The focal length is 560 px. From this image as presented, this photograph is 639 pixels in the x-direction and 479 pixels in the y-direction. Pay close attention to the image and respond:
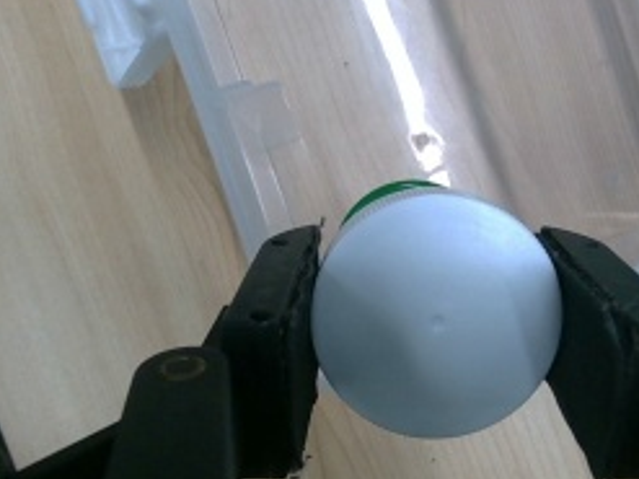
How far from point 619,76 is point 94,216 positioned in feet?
0.814

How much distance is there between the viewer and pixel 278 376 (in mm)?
73

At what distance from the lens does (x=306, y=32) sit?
0.254 metres

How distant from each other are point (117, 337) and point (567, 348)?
221 millimetres

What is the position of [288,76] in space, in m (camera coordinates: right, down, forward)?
(-0.013, -0.073, 0.255)

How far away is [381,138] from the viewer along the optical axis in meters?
0.253

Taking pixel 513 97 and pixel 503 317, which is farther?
pixel 513 97

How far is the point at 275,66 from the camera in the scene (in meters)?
0.255

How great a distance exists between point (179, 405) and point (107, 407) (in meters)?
0.220

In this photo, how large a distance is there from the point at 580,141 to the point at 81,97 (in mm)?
227

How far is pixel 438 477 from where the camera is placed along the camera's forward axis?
0.255 m

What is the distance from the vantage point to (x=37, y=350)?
0.861 ft

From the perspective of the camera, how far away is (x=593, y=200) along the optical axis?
0.820 feet

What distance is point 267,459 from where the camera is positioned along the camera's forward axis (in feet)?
0.253

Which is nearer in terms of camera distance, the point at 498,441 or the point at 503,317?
the point at 503,317

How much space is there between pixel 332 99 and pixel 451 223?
183 mm

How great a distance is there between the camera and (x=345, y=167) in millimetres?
254

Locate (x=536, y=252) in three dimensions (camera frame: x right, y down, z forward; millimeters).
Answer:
(33, 2, 83)

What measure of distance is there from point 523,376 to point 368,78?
0.641ft

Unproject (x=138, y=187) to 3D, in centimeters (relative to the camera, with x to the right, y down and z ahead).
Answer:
(-7.9, -2.3, 25.9)

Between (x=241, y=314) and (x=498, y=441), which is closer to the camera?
(x=241, y=314)
